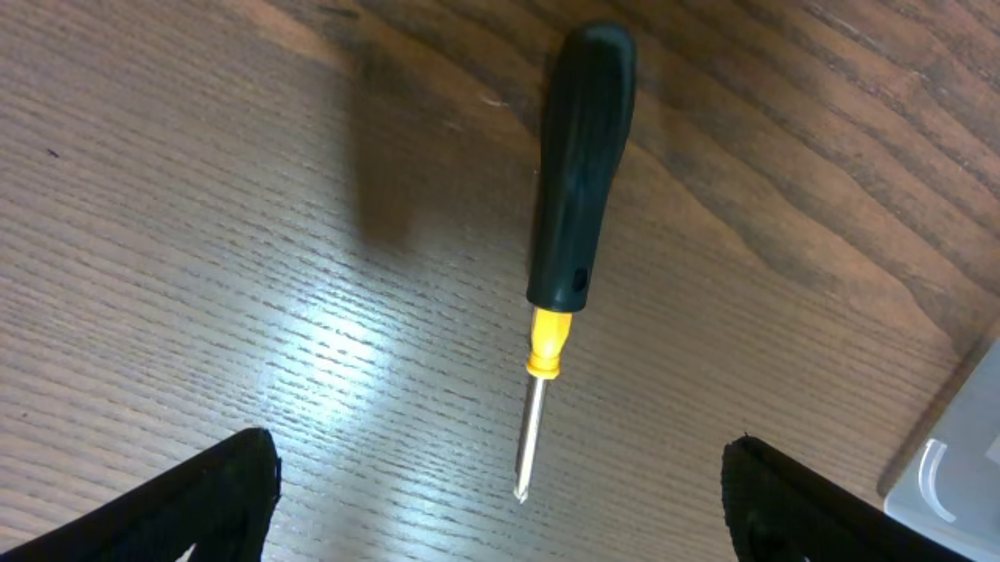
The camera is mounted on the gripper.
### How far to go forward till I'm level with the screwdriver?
~64 mm.

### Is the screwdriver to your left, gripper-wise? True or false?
False.

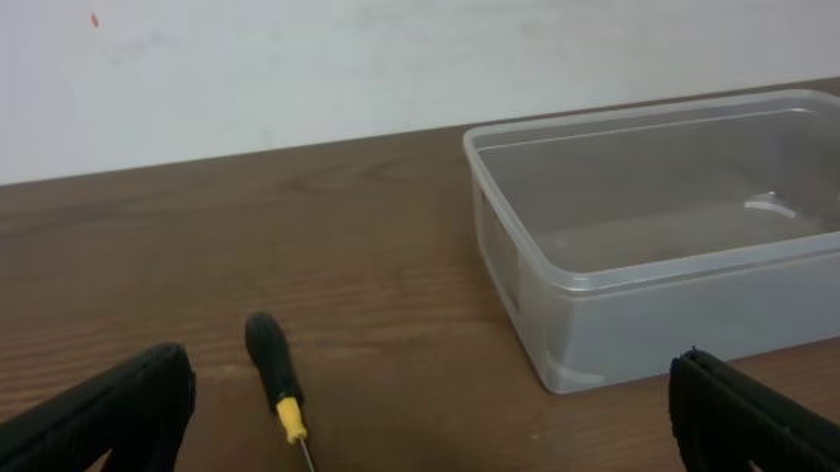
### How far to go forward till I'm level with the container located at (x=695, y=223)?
~298 mm.

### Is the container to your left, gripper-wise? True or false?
False.

